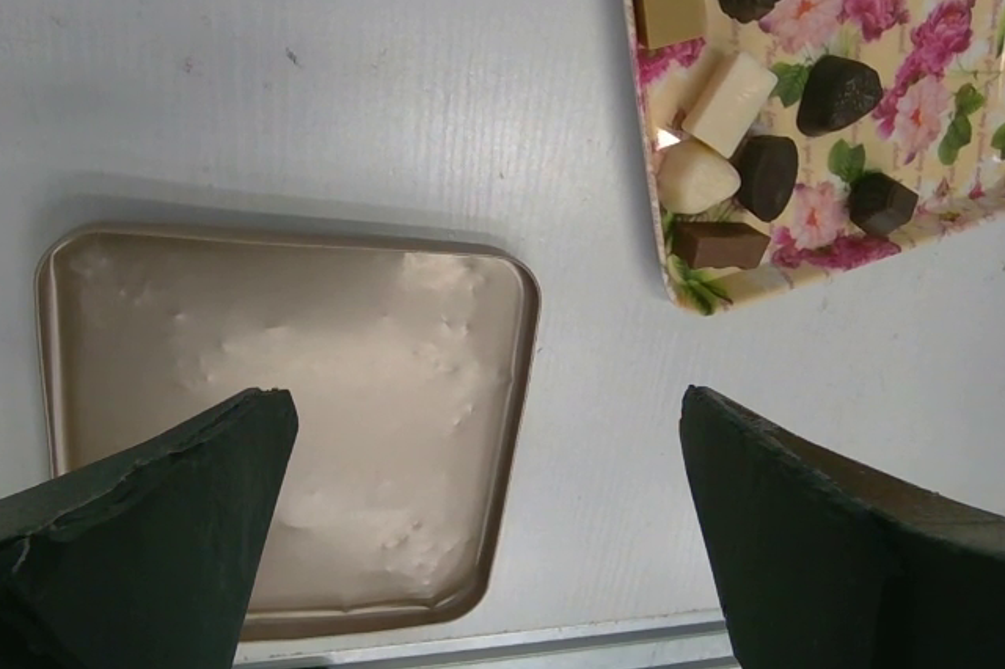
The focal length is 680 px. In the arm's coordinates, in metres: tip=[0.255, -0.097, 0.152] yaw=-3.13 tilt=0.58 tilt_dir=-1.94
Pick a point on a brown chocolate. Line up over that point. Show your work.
Brown chocolate: at (712, 244)
Spot straight below the gripper: (405, 251)
Error right in the picture ≈ 0.127 m
Error up in the picture ≈ 0.001 m
Picture right, in the arm's axes = (cos(yaw), sin(yaw)) = (cos(-3.13), sin(-3.13)) = (-1.000, -0.012)
Picture up, in the arm's axes = (-sin(yaw), cos(yaw)) = (0.012, -1.000)
Move = error right · picture right + error up · picture up = 0.127 · (-1.000, -0.012) + 0.001 · (0.012, -1.000) = (-0.127, -0.003) m
Target = tip + move = (0.255, -0.097) + (-0.127, -0.003) = (0.128, -0.100) m
Distance to move = √((-0.127)² + (-0.003)²) = 0.127 m
Lined up before the move (within 0.02 m)? 0.127 ≥ 0.02, so no
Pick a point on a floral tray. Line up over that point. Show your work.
Floral tray: at (957, 25)
Spot straight below the gripper: (405, 251)
Error right in the picture ≈ 0.250 m
Error up in the picture ≈ 0.089 m
Picture right, in the arm's axes = (cos(yaw), sin(yaw)) = (cos(-3.13), sin(-3.13)) = (-1.000, -0.012)
Picture up, in the arm's axes = (-sin(yaw), cos(yaw)) = (0.012, -1.000)
Move = error right · picture right + error up · picture up = 0.250 · (-1.000, -0.012) + 0.089 · (0.012, -1.000) = (-0.249, -0.092) m
Target = tip + move = (0.255, -0.097) + (-0.249, -0.092) = (0.006, -0.189) m
Distance to move = √((-0.249)² + (-0.092)²) = 0.265 m
Lined up before the move (within 0.02 m)? 0.265 ≥ 0.02, so no
